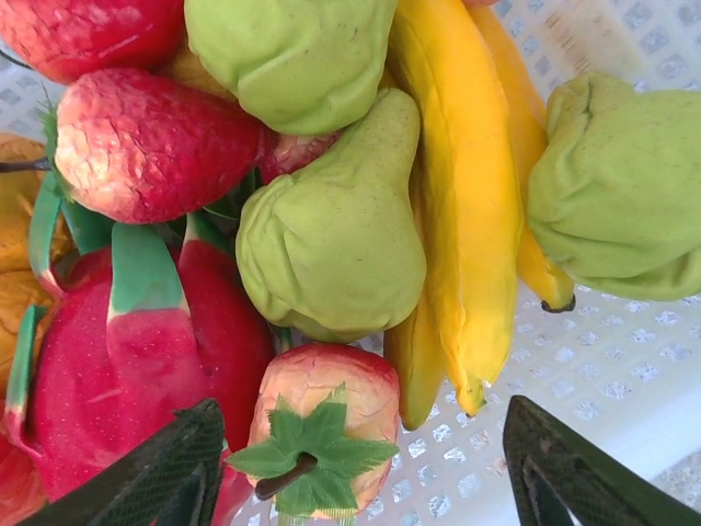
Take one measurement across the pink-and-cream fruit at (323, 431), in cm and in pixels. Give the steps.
True size ~ 4.2 cm
Edges: (257, 405), (390, 459)
Size in the image = sqrt((390 - 257)**2 + (459 - 405)**2) = 144 px
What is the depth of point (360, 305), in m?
0.128
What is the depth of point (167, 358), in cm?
13.2
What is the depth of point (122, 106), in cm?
12.6
